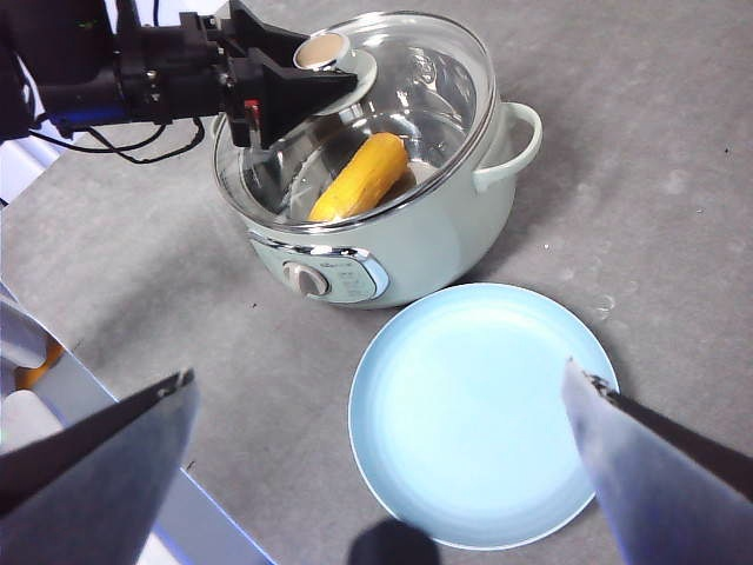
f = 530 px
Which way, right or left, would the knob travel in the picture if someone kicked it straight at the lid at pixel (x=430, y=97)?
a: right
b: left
a
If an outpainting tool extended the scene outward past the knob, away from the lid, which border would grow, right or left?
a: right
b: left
b
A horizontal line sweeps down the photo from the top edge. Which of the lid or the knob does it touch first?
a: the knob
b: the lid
b
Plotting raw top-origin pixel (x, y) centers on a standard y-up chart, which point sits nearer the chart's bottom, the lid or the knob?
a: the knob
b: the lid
b
